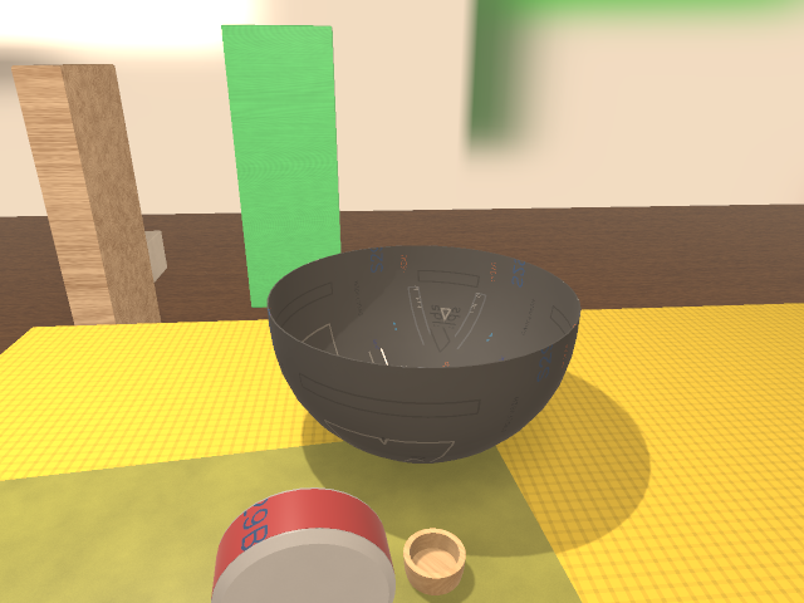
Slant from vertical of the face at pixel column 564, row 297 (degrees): 2
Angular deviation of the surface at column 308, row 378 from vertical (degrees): 6
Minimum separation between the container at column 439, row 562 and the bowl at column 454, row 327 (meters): 0.047
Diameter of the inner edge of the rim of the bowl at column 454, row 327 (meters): 0.230
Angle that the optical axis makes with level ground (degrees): 23
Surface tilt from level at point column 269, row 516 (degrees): 19
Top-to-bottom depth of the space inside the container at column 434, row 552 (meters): 0.011
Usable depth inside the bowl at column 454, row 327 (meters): 0.105
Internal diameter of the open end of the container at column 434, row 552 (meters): 0.029
